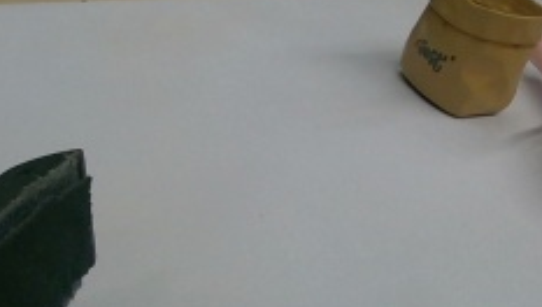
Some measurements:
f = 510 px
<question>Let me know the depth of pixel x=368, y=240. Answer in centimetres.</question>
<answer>22.9 cm</answer>
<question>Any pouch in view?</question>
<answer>Yes</answer>
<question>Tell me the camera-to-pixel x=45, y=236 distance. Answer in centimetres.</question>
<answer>7.3 cm</answer>
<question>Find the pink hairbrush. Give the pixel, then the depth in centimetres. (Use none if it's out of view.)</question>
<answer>none</answer>
